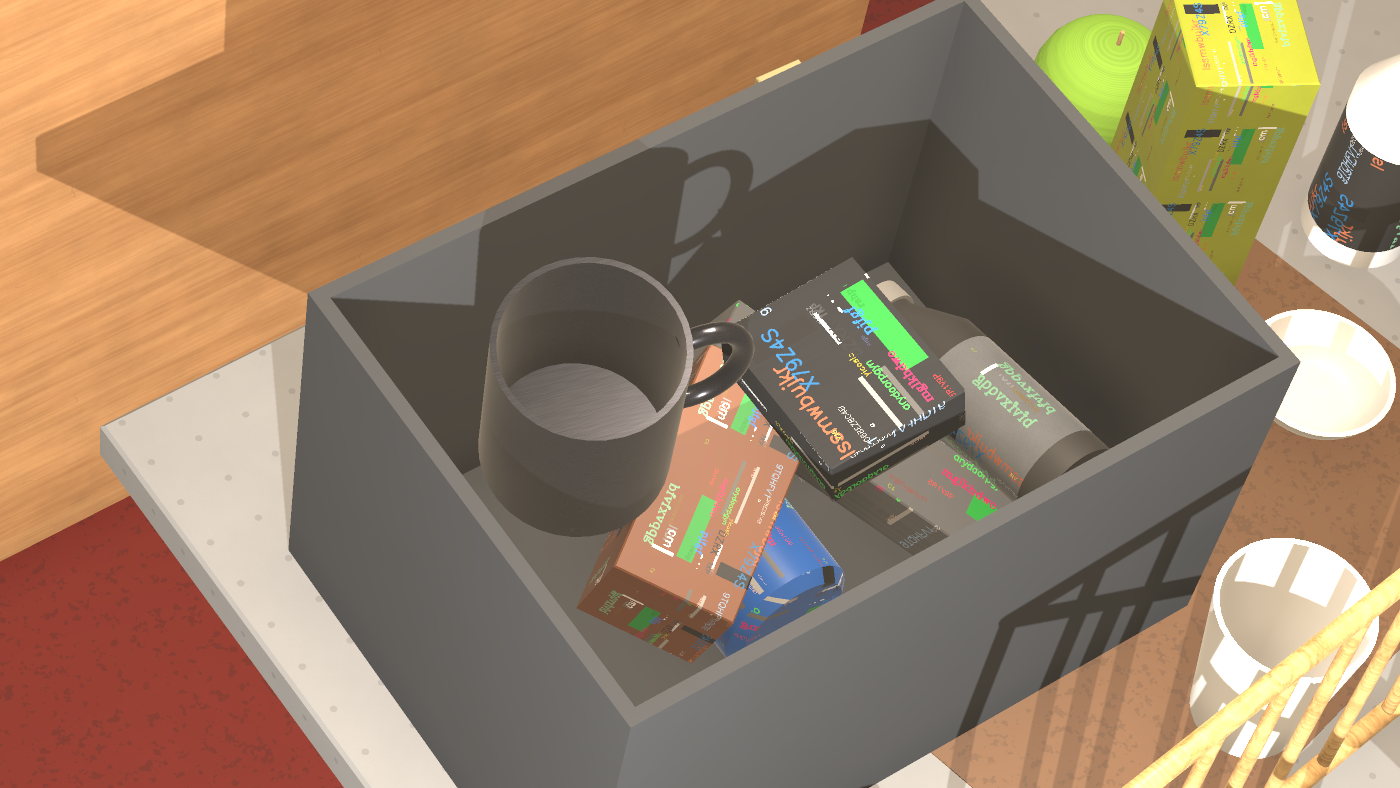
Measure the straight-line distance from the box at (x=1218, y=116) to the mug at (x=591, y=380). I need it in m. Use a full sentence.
The direct distance between the box at (x=1218, y=116) and the mug at (x=591, y=380) works out to 0.37 m.
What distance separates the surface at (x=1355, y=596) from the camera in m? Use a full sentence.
The depth of the surface at (x=1355, y=596) is 1.79 m.
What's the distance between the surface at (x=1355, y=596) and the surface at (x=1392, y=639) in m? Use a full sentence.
The 3D distance between the surface at (x=1355, y=596) and the surface at (x=1392, y=639) comes to 0.07 m.
